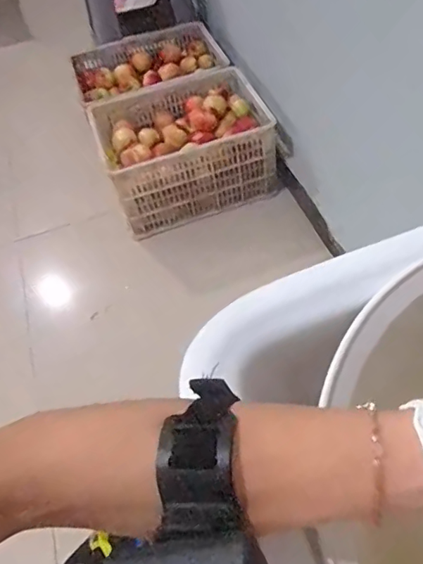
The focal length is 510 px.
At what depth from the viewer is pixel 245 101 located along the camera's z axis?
153.0 centimetres

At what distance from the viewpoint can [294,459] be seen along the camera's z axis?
247 millimetres

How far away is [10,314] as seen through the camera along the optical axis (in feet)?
5.562

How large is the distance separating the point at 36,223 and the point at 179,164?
0.516m

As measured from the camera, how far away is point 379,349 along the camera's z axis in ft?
1.154

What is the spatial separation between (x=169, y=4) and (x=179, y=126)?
72.6cm

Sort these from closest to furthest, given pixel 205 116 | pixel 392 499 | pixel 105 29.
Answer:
pixel 392 499 < pixel 205 116 < pixel 105 29

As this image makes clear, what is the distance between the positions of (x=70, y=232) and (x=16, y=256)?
17.4 centimetres

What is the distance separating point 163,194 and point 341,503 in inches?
48.84

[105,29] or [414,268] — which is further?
[105,29]

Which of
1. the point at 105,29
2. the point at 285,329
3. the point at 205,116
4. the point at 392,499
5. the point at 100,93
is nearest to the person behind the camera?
the point at 392,499

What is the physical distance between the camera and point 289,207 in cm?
154.2

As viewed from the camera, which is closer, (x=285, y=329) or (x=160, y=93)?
(x=285, y=329)

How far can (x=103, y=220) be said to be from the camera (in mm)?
1595

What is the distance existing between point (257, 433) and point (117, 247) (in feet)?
4.652

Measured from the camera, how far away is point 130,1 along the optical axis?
1.864 metres

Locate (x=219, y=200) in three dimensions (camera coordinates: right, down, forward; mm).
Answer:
(26, -245, 1513)

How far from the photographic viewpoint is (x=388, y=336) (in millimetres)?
354

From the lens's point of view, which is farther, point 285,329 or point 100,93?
point 100,93

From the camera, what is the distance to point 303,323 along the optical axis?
0.363 meters

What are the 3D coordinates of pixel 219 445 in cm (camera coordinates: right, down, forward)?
(0.4, 7.6, 24.7)

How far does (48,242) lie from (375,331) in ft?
4.563

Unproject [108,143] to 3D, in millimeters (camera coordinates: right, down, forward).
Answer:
(-306, -417, 1548)
